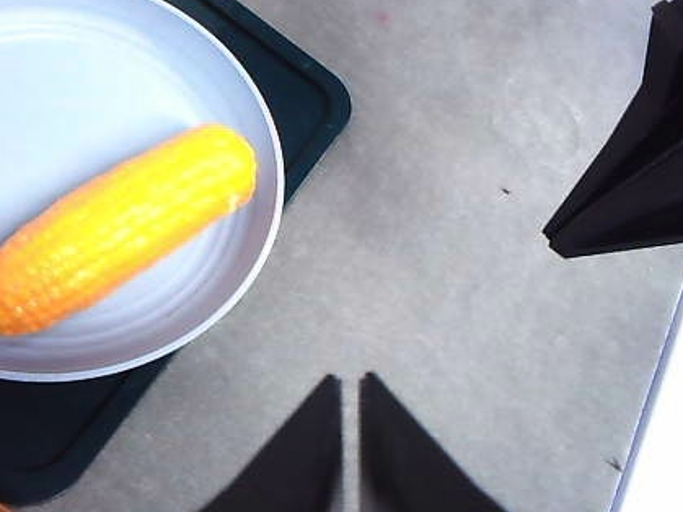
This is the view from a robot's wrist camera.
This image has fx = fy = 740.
depth at pixel (66,72) ... 376 mm.
distance between pixel (481,5) and pixel (527,414) ... 275 mm.
depth reading for pixel (237,452) ... 342 mm.
measured distance pixel (66,72) to pixel (237,452) ... 207 mm.
pixel (572,460) range from camera ... 399 mm.
camera-to-pixel (455,346) distance ... 400 mm.
depth reading for pixel (527,414) ... 399 mm.
pixel (481,5) camera depth ... 498 mm.
